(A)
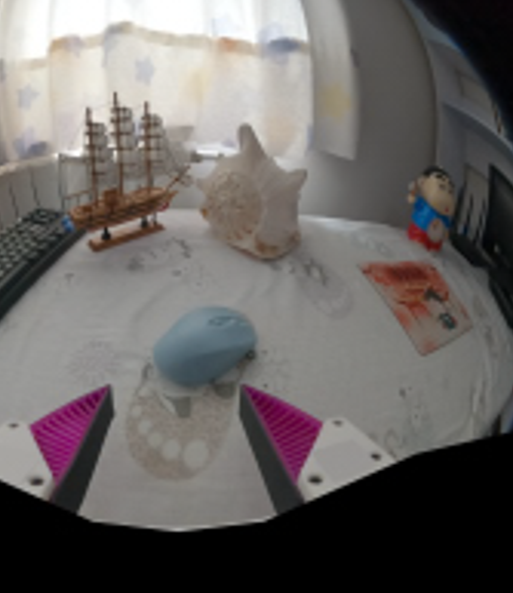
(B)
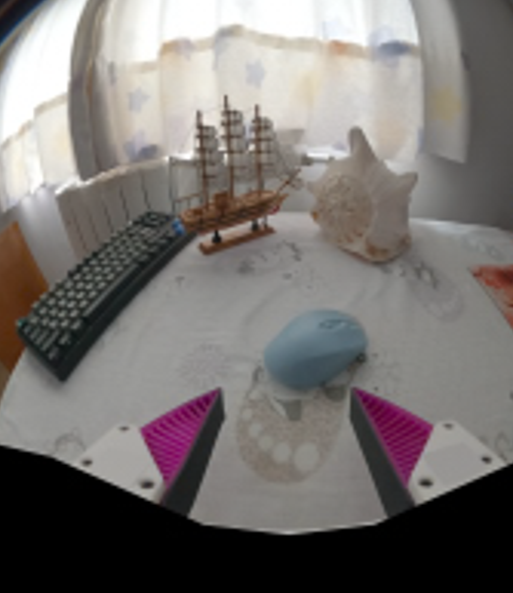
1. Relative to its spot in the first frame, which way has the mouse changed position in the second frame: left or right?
right
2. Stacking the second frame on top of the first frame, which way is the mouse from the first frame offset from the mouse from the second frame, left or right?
left
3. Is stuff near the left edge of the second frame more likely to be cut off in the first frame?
yes
